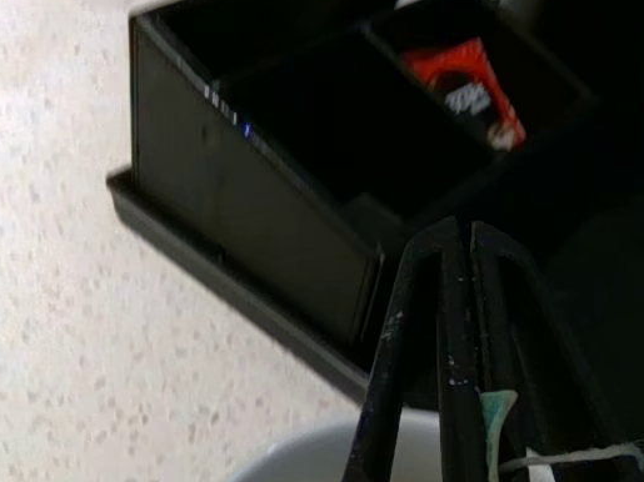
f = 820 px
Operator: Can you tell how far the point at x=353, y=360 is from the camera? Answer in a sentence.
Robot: It's roughly 28.8 cm from the lens.
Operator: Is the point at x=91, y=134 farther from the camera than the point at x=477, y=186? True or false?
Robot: true
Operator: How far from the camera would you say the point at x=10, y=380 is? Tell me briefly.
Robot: Roughly 28.4 cm from the viewpoint.
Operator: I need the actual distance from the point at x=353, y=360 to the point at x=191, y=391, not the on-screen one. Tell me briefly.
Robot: About 5.8 cm apart.
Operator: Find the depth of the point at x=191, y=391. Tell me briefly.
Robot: Maybe 29.1 cm.
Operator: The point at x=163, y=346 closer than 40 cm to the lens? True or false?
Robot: true
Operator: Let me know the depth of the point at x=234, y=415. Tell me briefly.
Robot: Estimated at 28.6 cm.
